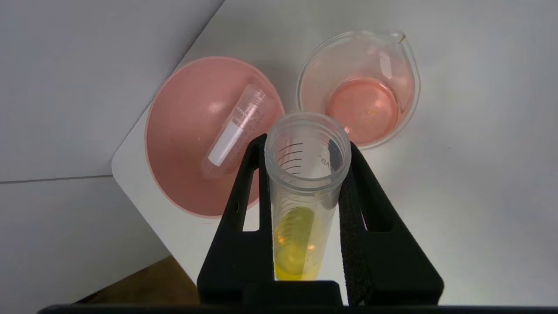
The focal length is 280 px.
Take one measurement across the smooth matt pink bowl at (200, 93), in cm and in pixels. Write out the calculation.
Actual span ≈ 14.8 cm
Edges: (164, 194), (246, 63)
Apparent span = sqrt((246 - 164)^2 + (194 - 63)^2) = 155 px
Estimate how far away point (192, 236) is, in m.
0.359
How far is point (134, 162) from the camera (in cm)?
38.8
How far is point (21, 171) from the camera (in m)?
0.301
